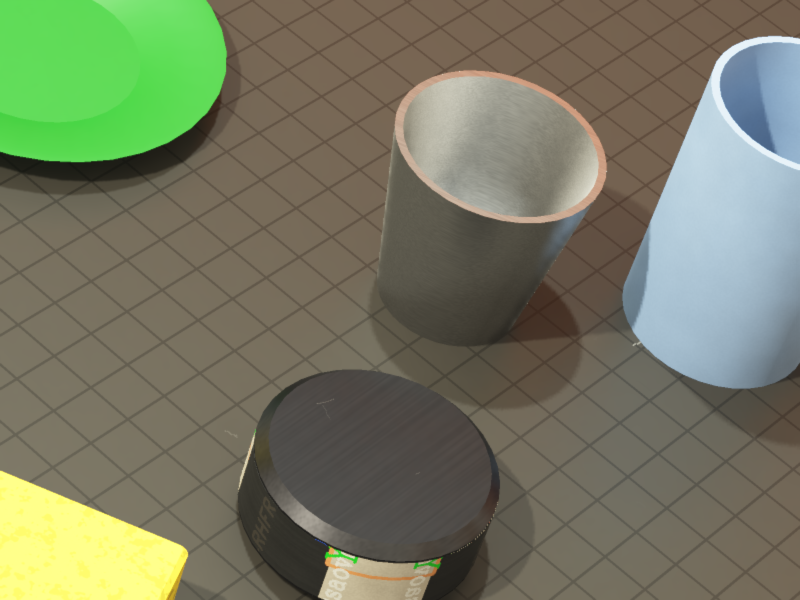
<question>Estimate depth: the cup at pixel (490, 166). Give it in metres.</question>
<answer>Approx. 1.197 metres</answer>
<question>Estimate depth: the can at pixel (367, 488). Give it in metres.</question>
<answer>Approx. 1.076 metres</answer>
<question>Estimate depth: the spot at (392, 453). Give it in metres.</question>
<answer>Approx. 1.090 metres</answer>
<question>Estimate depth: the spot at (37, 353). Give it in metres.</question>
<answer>Approx. 1.131 metres</answer>
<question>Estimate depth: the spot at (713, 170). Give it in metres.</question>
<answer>Approx. 1.148 metres</answer>
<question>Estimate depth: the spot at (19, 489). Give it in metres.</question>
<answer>Approx. 1.039 metres</answer>
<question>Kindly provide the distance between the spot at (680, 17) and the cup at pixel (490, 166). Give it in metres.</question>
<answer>Approx. 0.188 metres</answer>
